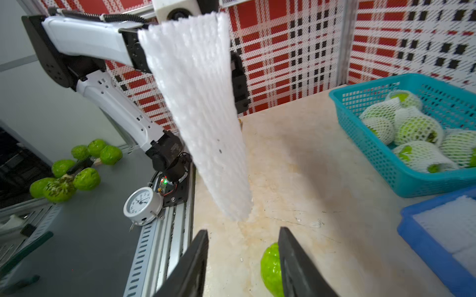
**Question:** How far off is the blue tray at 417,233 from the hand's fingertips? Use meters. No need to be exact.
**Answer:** 0.34

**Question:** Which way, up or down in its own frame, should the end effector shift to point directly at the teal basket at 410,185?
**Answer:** down

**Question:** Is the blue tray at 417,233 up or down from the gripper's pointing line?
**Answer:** down

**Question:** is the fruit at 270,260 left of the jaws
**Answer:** No

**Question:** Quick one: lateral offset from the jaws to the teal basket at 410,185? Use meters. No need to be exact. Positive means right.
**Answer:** 0.32

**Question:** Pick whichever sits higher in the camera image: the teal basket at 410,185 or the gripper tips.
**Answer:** The teal basket at 410,185

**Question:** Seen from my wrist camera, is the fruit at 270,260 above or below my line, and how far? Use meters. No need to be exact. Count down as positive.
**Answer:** 0.19

